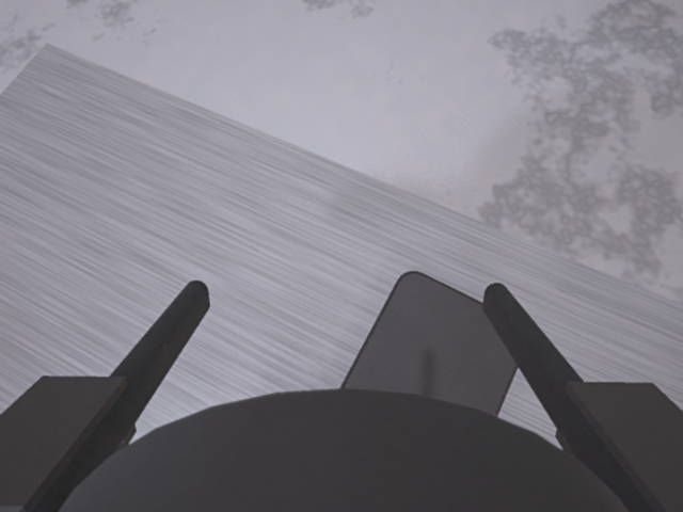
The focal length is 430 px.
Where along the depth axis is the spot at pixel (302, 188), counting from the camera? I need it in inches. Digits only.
10.0
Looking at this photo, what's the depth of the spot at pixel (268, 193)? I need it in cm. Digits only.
25.4
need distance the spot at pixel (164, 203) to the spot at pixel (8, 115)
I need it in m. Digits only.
0.131
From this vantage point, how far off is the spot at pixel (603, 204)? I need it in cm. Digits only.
24.2
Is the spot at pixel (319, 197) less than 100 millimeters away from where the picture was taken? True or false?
false
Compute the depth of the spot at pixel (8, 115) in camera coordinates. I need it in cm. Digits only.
28.3
